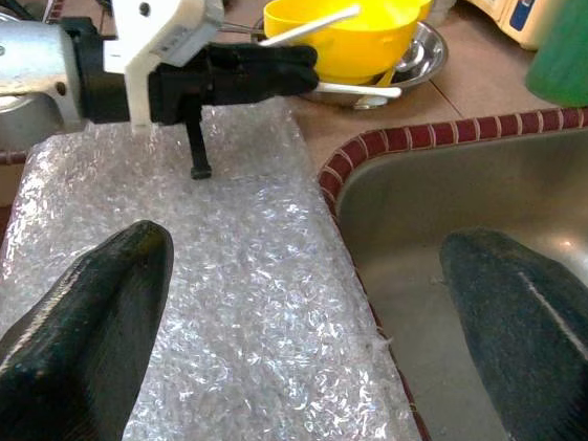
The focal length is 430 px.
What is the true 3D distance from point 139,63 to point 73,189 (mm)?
92
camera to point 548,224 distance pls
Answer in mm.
417
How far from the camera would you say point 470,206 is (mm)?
382
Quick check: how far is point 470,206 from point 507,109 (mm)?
88
